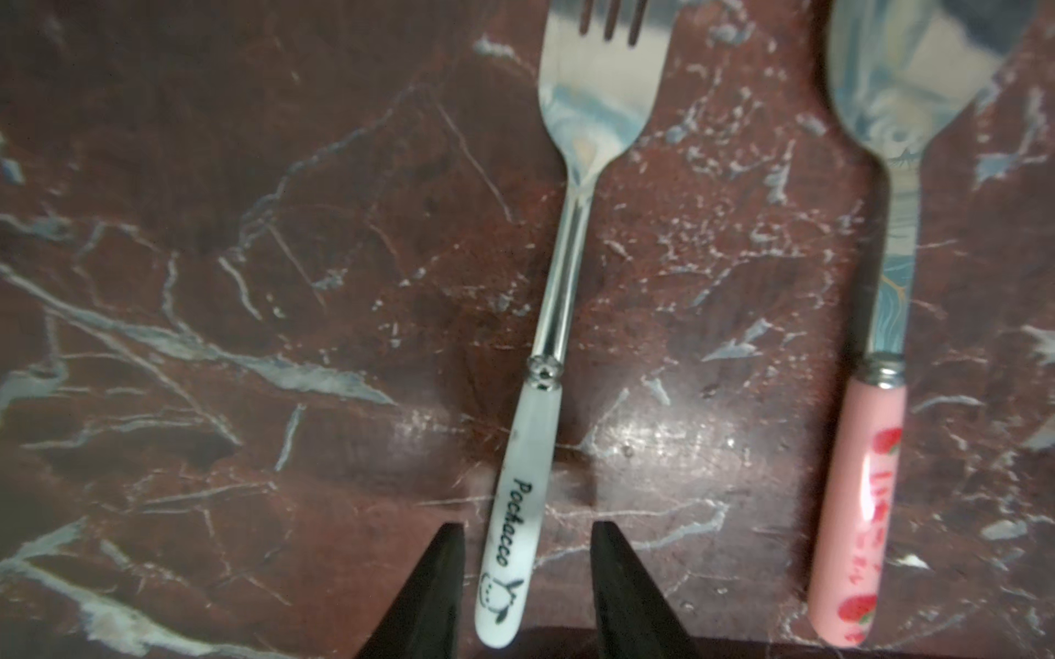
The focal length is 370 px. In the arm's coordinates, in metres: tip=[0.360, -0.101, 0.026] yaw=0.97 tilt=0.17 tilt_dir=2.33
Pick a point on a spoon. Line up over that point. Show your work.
Spoon: at (857, 513)
Where the gripper would land: (526, 535)
Error right in the image ≈ 0.083 m
Error up in the image ≈ 0.007 m
Image right, in the arm's axes = (cos(yaw), sin(yaw)) = (cos(0.97), sin(0.97)) = (0.565, 0.825)
Image up, in the arm's axes = (-sin(yaw), cos(yaw)) = (-0.825, 0.565)
Move = error right * image right + error up * image up = 0.083 * (0.565, 0.825) + 0.007 * (-0.825, 0.565) = (0.041, 0.072) m
Goal = tip + move = (0.360, -0.101) + (0.041, 0.072) = (0.401, -0.029) m
Distance to move = sqrt(0.041^2 + 0.072^2) = 0.083 m
Already lined up (within 0.02 m)? 0.083 >= 0.02, so no
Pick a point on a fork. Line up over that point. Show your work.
Fork: at (562, 285)
Where the gripper would land: (526, 535)
Error right in the image ≈ 0.008 m
Error up in the image ≈ 0.060 m
Image right, in the arm's axes = (cos(yaw), sin(yaw)) = (cos(0.97), sin(0.97)) = (0.565, 0.825)
Image up, in the arm's axes = (-sin(yaw), cos(yaw)) = (-0.825, 0.565)
Move = error right * image right + error up * image up = 0.008 * (0.565, 0.825) + 0.060 * (-0.825, 0.565) = (-0.045, 0.040) m
Goal = tip + move = (0.360, -0.101) + (-0.045, 0.040) = (0.315, -0.061) m
Distance to move = sqrt((-0.045)^2 + 0.040^2) = 0.060 m
Already lined up (within 0.02 m)? 0.060 >= 0.02, so no
